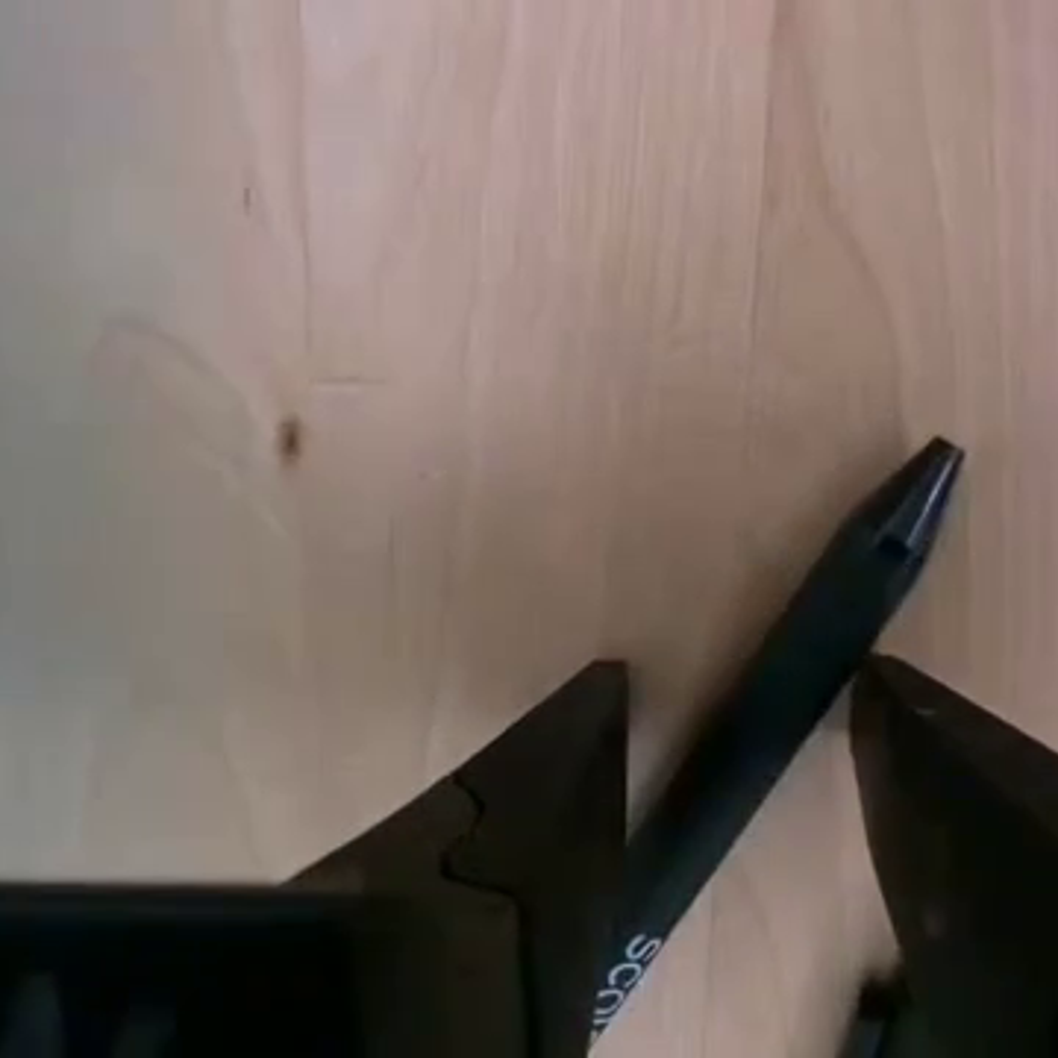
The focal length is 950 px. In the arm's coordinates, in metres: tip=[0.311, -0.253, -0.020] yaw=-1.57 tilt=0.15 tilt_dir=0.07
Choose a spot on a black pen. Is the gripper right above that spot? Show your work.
Black pen: at (818, 642)
Going straight down, the gripper lands at: (743, 704)
Offset right in the picture ≈ 0.006 m
Offset up in the picture ≈ 0.011 m
Picture right, in the arm's axes = (cos(yaw), sin(yaw)) = (cos(-1.57), sin(-1.57)) = (0.001, -1.000)
Picture up, in the arm's axes = (-sin(yaw), cos(yaw)) = (1.000, 0.001)
Move = offset right · picture right + offset up · picture up = 0.006 · (0.001, -1.000) + 0.011 · (1.000, 0.001) = (0.011, -0.006) m
New position = tip + move = (0.311, -0.253) + (0.011, -0.006) = (0.322, -0.259) m
Length of the move = √(0.011² + (-0.006)²) = 0.013 m
Lined up (within 0.02 m)? 0.013 < 0.02, so yes
